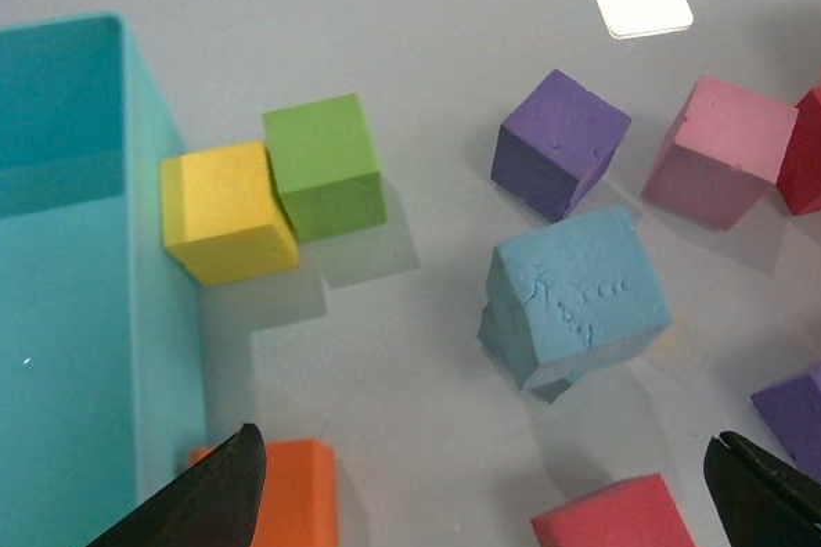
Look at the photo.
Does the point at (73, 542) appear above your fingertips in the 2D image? No.
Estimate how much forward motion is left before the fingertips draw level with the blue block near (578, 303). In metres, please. Roughly 0.134 metres.
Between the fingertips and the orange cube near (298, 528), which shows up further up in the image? The fingertips.
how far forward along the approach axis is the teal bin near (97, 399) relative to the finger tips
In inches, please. Roughly 7.5 inches.
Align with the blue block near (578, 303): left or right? Right.
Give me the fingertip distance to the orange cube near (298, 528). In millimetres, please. Roughly 180 millimetres.
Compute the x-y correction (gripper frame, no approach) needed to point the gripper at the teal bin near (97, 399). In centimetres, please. 21.1 centimetres to the left; 13.3 centimetres down.
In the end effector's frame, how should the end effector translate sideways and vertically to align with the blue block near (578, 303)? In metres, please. 0.054 metres to the right; 0.039 metres down.
